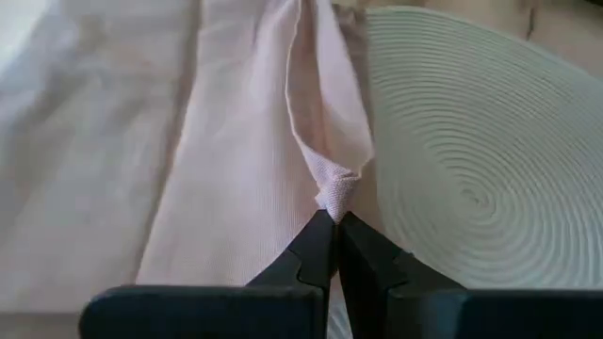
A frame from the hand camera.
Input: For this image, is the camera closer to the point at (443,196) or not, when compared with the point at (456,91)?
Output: yes
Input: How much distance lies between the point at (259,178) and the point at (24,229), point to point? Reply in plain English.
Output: Going straight from the point at (259,178) to the point at (24,229) covers 4.4in.
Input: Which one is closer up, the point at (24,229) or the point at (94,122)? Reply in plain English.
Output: The nearer to the camera, of the point at (24,229) and the point at (94,122), is the point at (24,229).
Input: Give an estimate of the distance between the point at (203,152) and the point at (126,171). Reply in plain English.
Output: Measured point to point, the point at (203,152) and the point at (126,171) are 1.6in apart.
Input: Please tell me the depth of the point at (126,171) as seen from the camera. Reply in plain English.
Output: The point at (126,171) is at a depth of 6.2in.
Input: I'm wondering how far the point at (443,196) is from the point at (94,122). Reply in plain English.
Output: The Euclidean distance from the point at (94,122) to the point at (443,196) measures 8.1in.
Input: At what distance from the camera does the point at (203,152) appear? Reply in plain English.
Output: The point at (203,152) lies at roughly 6.7in from the camera.
